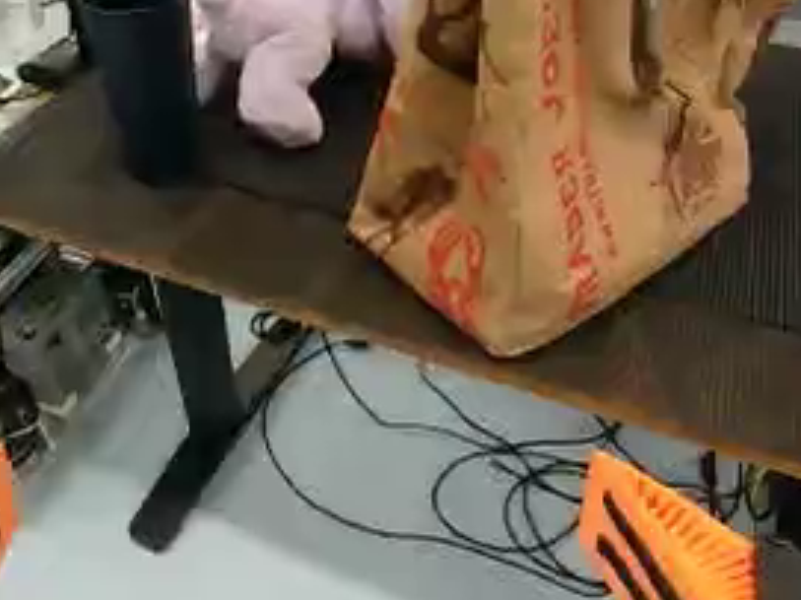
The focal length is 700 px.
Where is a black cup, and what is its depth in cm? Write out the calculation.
Pixel: (143, 16)
Endpoints: (103, 79), (194, 70)
Size in pixels = √((194 − 103)² + (79 − 70)²) = 91 px
True size ≈ 7.4 cm
Depth = focal length × true size ÷ size in pixels = 700 × 7.4 ÷ 91 = 56.9 cm
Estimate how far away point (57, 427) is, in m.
1.145
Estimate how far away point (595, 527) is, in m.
0.174
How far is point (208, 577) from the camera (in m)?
1.039
